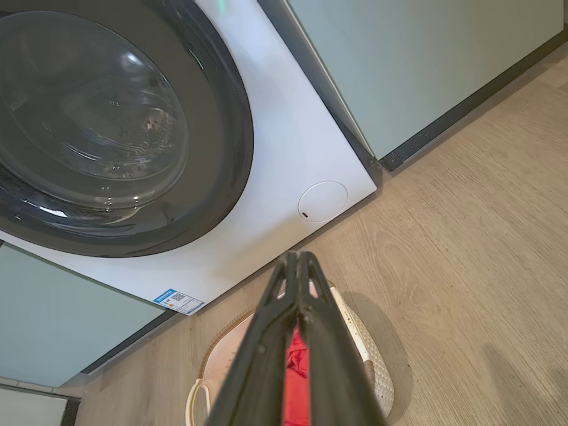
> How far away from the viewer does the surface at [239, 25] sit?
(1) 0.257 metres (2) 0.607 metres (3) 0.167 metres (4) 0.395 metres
(4)
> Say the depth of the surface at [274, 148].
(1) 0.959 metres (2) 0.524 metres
(2)
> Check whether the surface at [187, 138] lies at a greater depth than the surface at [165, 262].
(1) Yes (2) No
(2)
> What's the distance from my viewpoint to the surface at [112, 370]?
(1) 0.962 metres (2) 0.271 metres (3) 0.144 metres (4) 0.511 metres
(1)
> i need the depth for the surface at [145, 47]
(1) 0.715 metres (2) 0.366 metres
(2)
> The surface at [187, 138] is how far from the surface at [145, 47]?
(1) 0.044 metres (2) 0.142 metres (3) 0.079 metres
(2)
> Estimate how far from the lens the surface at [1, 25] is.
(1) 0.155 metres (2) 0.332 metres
(2)
